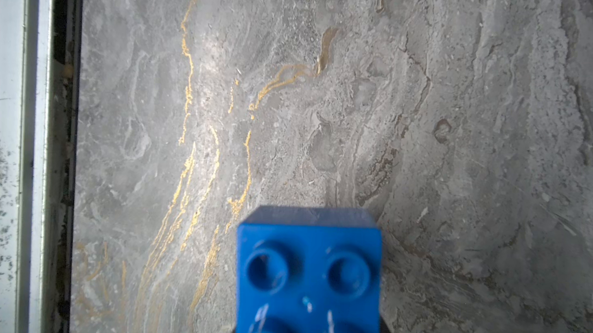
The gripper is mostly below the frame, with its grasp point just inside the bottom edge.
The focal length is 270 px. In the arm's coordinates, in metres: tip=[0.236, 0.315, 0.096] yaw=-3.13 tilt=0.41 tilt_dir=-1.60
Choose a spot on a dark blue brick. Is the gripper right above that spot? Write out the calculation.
Dark blue brick: at (310, 291)
Spot straight below the gripper: (313, 315)
Offset right in the image: about -0.002 m
Offset up in the image: about 0.025 m
Image right, in the arm's axes = (cos(yaw), sin(yaw)) = (cos(-3.13), sin(-3.13)) = (-1.000, -0.012)
Image up, in the arm's axes = (-sin(yaw), cos(yaw)) = (0.012, -1.000)
Move = offset right * image right + offset up * image up = -0.002 * (-1.000, -0.012) + 0.025 * (0.012, -1.000) = (0.002, -0.025) m
New position = tip + move = (0.236, 0.315) + (0.002, -0.025) = (0.238, 0.290) m
Distance to move = sqrt(0.002^2 + (-0.025)^2) = 0.025 m
Lined up (within 0.02 m)? 0.025 >= 0.02, so no
